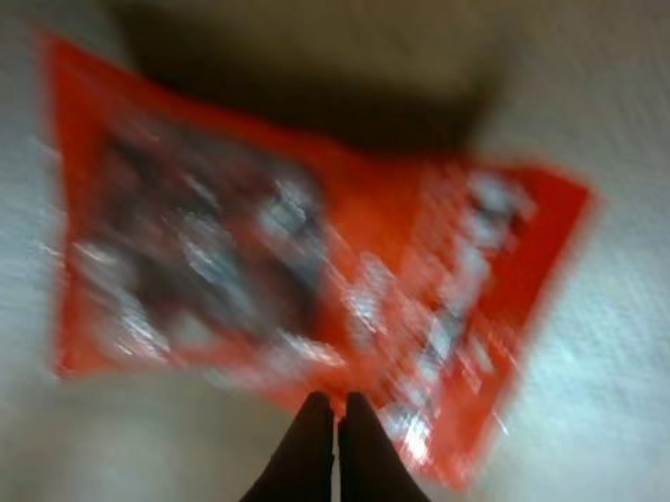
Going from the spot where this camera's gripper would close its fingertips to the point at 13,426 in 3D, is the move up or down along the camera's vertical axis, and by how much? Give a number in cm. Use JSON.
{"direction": "down", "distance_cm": 6.0}

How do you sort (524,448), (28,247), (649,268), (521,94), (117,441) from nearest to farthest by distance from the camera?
(521,94) < (649,268) < (28,247) < (524,448) < (117,441)

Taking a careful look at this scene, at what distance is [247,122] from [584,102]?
0.10 meters

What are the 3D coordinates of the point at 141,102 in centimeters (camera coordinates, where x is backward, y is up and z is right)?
(-13.5, 4.5, -5.8)

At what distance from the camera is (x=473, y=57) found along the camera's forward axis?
0.422 ft

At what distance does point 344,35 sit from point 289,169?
0.136 feet

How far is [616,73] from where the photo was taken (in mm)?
126

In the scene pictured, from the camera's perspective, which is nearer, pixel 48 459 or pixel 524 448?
pixel 524 448

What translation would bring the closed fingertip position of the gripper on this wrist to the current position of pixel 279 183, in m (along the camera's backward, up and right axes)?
(-0.044, 0.055, -0.016)

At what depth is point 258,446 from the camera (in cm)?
22.4

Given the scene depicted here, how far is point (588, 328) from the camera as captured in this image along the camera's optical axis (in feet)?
0.55

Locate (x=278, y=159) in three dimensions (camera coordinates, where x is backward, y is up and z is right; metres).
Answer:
(-0.137, 0.028, -0.017)

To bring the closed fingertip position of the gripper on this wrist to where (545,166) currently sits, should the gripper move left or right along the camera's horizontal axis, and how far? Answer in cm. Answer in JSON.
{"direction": "right", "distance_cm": 6.5}

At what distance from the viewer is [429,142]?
5.59 inches

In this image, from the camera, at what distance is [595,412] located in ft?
0.61

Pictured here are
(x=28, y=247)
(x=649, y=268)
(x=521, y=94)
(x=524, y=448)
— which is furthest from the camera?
(x=524, y=448)

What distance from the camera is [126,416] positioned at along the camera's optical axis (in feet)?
0.74

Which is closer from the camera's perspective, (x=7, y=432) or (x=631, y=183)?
(x=631, y=183)

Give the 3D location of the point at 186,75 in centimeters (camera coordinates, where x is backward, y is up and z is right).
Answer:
(-14.1, 5.5, -4.7)

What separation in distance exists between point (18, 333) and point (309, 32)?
188 mm

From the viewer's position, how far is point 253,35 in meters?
0.13

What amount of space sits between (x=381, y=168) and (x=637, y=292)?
10.2 centimetres

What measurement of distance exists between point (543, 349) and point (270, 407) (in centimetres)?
12.1

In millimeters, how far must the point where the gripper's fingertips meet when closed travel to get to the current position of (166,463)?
189

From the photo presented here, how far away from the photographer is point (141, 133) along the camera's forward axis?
0.14m

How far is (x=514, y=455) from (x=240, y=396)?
12.8cm

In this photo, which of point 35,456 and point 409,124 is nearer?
point 409,124
